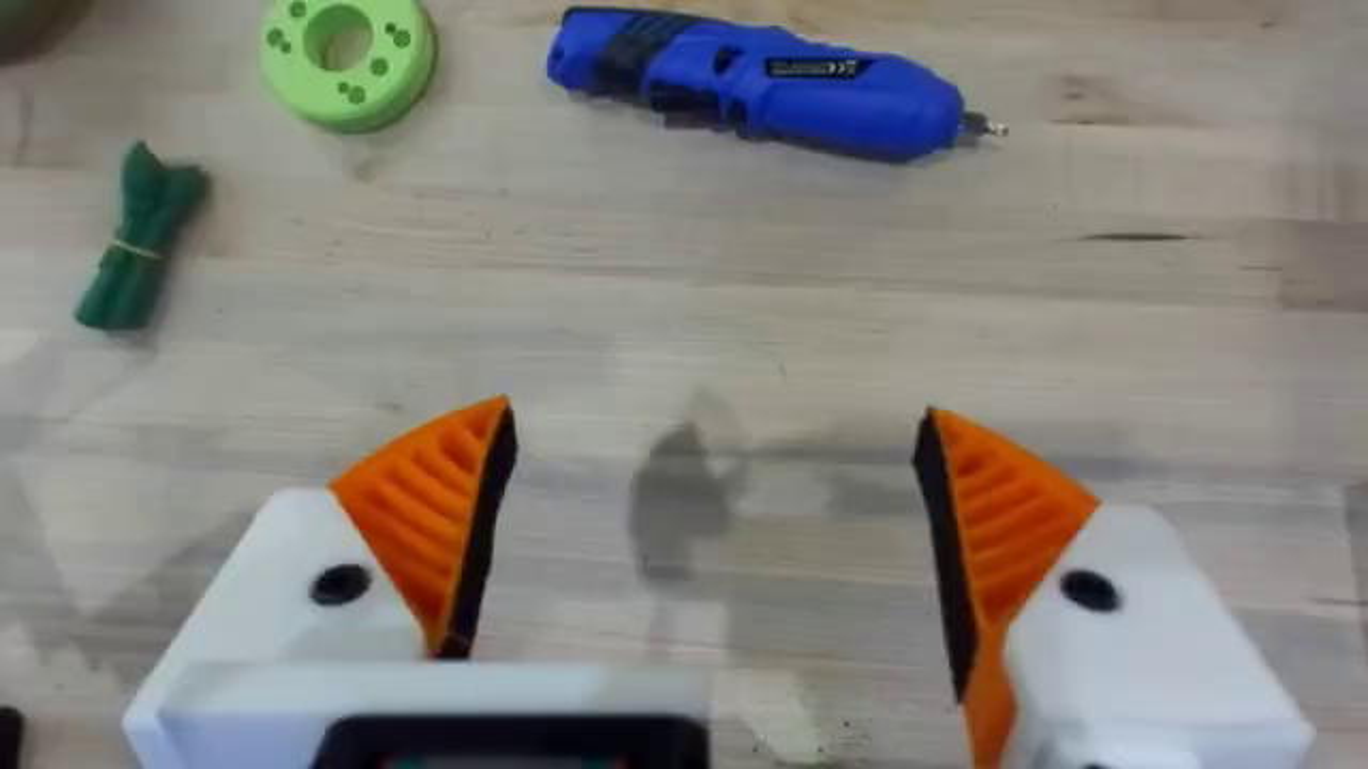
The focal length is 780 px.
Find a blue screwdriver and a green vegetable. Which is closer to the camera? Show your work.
Blue screwdriver: at (747, 80), depth ≈ 37.0 cm
Green vegetable: at (140, 236), depth ≈ 40.9 cm
Comparison: 37.0 < 40.9
Answer: blue screwdriver
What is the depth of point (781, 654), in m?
0.383
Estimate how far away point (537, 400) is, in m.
0.405
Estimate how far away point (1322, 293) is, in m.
0.383
